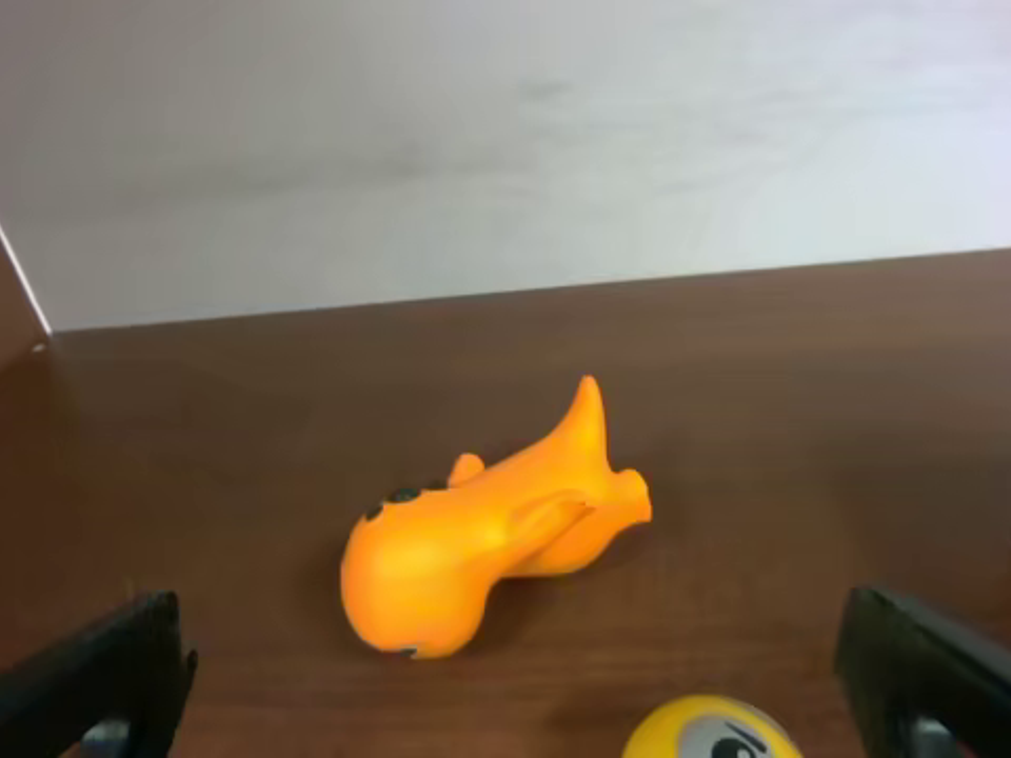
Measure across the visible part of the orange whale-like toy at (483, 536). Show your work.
True span: about 12.6 cm
Endpoints: (350, 618), (605, 462)
Apparent span = sqrt((605 - 350)^2 + (618 - 462)^2) = 299 px
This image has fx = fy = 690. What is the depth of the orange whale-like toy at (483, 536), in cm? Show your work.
Distance from the camera = focal length * true span / apparent span = 690 * 12.6 / 299 = 29.1 cm
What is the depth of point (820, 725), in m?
0.25
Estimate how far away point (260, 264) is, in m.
0.64
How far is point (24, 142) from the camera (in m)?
0.60
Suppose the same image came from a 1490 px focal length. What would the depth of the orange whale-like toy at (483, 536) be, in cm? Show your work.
Distance from the camera = focal length * true span / apparent span = 1490 * 12.6 / 299 = 62.8 cm
